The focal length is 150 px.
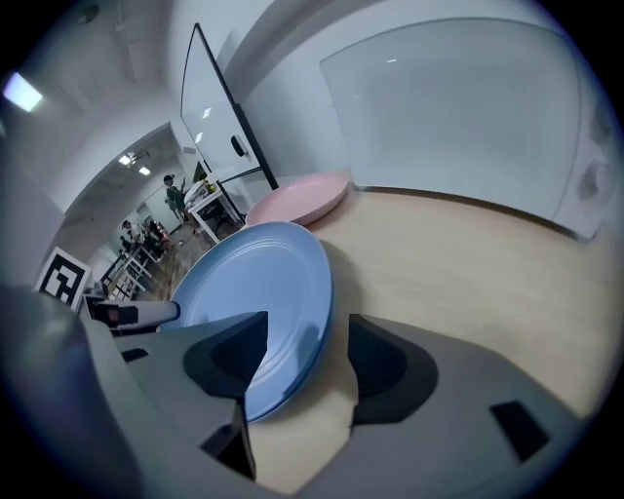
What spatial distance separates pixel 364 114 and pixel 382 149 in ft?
0.21

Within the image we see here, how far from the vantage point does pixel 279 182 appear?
122.6 centimetres

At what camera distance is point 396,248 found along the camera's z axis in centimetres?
16.6

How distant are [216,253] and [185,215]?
4.18 m

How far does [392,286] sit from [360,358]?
86mm

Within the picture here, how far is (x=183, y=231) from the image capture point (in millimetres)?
3560

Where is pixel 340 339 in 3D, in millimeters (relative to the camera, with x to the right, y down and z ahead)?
(28, 85, 117)

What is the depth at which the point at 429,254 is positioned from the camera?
5.51 inches

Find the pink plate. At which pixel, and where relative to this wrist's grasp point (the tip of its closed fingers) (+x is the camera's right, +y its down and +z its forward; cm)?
(298, 200), offset (-2.0, -16.6, 26.1)

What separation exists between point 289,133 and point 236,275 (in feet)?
3.11

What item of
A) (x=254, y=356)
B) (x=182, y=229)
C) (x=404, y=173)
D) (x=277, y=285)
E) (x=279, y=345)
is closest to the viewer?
(x=254, y=356)

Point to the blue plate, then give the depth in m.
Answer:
[258, 284], 0.146 m

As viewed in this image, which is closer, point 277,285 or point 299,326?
point 299,326

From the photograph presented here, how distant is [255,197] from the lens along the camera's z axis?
1.80 meters

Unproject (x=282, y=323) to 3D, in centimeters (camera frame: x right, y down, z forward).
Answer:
(-2.4, 6.9, 11.8)

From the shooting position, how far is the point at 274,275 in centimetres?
14.6

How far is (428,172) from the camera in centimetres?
17.2

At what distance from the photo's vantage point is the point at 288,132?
2.541 feet

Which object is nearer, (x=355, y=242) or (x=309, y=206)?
(x=355, y=242)
